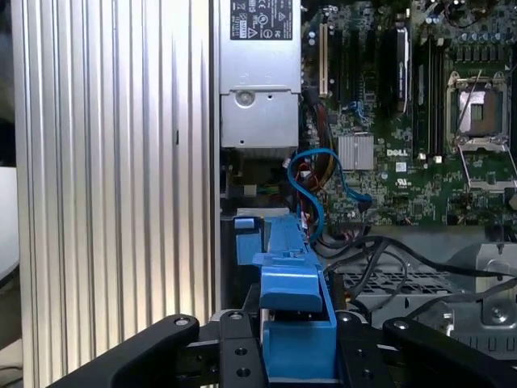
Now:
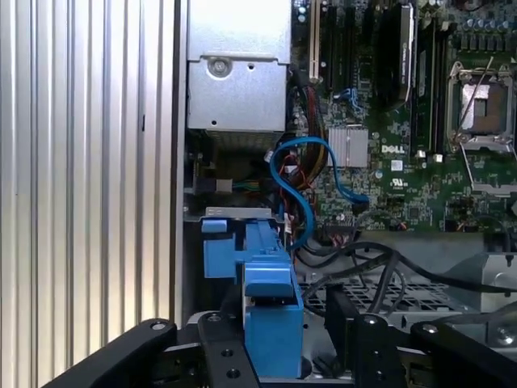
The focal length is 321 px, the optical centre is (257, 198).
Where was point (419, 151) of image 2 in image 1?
[420, 154]
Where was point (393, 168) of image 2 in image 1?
[397, 169]
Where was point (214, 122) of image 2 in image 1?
[242, 141]
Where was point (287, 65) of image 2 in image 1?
[298, 94]
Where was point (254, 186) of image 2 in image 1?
[275, 189]
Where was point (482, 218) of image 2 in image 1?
[481, 212]
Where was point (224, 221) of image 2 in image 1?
[252, 220]
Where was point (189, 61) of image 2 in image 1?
[221, 95]
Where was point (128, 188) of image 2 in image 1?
[166, 194]
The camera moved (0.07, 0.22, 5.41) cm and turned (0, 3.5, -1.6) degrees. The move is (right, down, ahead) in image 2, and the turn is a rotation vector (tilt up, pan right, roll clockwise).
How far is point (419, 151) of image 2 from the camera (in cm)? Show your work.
Same point in image 1: (420, 154)
Lens distortion: small
Without the rotation = (420, 154) rotated by (0, -3.5, 1.6) degrees = (397, 159)
Parallax in x = 397 - 419 = -22 px
Pixels from centre = 397 - 257 = 140 px
Depth = (focal length * move right - pixels from centre * move ahead) / parallax = (321 * 0.07 - 140 * 5.41) / (-22) = (22.47 - 757.4) / (-22) = -734.93 / (-22) = 33.4 cm
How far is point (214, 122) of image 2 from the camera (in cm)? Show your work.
Same point in image 1: (242, 141)
Lens distortion: small
Without the rotation = (242, 141) rotated by (0, -3.5, 1.6) degrees = (224, 140)
Parallax in y = 140 - 122 = 18 px
Pixels from centre = 140 - 198 = -58 px
Depth = (focal length * move down - pixels from centre * move ahead) / parallax = (321 * 0.22 - (-58) * 5.41) / 18 = (70.62 - (-313.78)) / 18 = 384.4 / 18 = 21.4 cm
